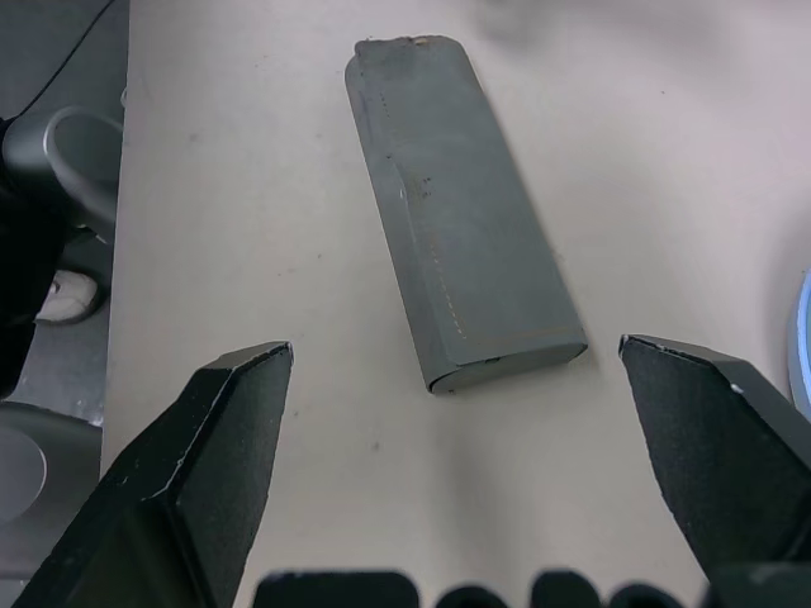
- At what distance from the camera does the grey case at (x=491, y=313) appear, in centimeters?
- about 16.5 cm
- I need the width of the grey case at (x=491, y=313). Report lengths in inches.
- about 2.1 in
